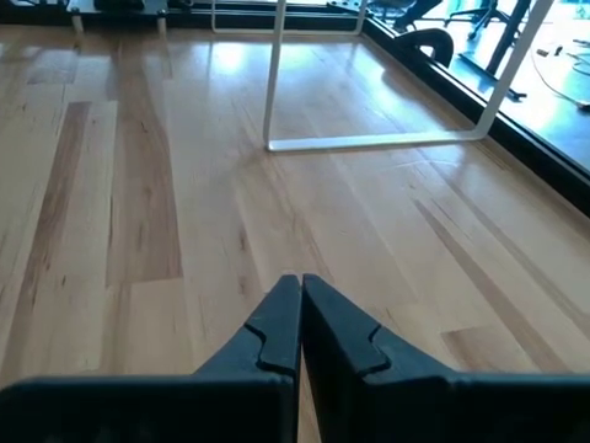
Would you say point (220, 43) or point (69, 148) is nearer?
point (69, 148)

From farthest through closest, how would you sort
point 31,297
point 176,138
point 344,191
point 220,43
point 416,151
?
point 220,43, point 416,151, point 176,138, point 344,191, point 31,297

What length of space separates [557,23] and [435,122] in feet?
14.023

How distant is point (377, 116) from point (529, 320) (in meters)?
0.249

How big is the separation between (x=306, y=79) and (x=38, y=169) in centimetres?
30.3

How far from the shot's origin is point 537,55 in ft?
10.742

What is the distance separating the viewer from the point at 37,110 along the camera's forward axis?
0.348m

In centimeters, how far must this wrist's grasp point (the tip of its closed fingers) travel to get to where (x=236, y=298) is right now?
12.5

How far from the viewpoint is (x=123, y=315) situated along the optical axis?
20.8 centimetres

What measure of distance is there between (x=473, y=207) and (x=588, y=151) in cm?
229.6

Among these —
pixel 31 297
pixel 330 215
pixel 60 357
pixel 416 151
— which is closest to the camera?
pixel 60 357

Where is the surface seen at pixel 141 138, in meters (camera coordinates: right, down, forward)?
(-0.130, -0.070, 0.335)

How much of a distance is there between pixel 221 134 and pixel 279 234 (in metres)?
0.132

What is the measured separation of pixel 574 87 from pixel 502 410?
3.453 m

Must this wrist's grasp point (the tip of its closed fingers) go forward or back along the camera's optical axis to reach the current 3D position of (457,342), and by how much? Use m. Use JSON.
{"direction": "forward", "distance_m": 0.117}

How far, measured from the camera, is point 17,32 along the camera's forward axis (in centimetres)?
47.1

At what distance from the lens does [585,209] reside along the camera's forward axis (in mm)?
337

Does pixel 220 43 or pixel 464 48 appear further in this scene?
pixel 464 48

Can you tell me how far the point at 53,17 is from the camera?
50.0cm

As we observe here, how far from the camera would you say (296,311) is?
0.270ft

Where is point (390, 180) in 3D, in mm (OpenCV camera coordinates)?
(77, -34, 338)

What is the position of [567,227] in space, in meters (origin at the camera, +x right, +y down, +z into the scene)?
(0.206, 0.004, 0.321)

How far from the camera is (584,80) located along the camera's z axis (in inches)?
116.68

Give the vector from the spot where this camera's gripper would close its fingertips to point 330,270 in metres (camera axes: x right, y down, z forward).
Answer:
(0.019, 0.011, 0.143)

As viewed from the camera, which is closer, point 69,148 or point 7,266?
point 7,266

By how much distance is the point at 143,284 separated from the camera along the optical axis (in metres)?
0.224

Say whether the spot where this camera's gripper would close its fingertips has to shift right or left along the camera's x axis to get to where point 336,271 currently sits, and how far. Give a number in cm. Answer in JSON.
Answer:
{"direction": "right", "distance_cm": 2.3}
